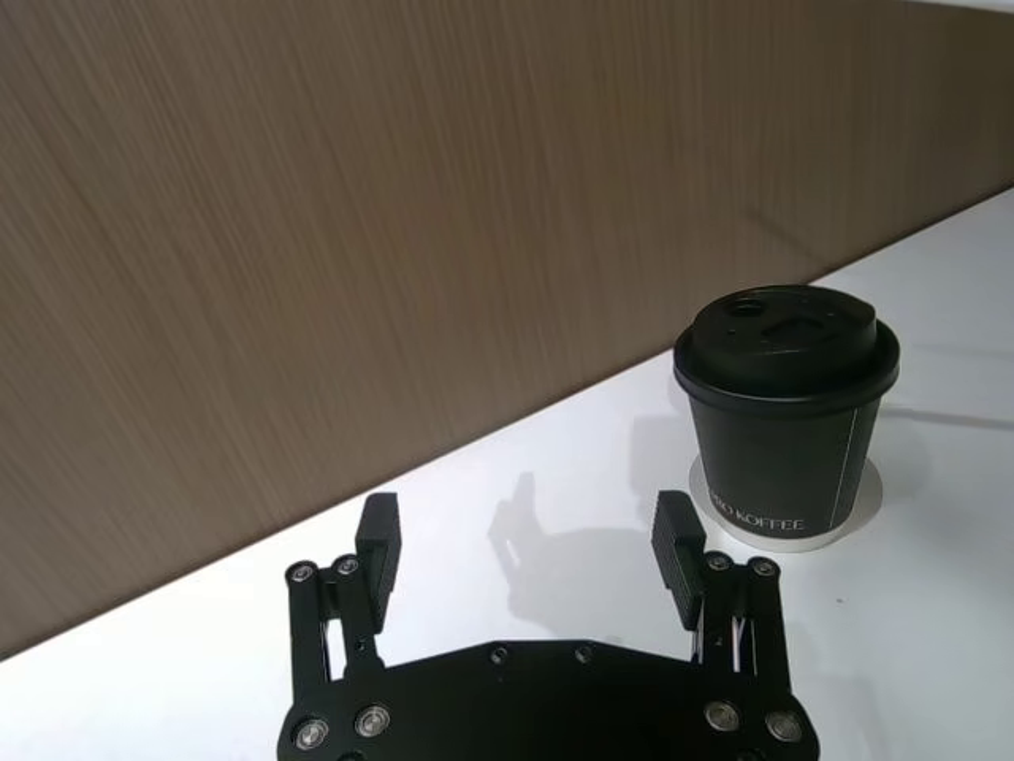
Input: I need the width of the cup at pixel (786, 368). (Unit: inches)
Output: 3.2 inches
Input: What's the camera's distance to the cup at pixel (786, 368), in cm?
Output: 22.5 centimetres
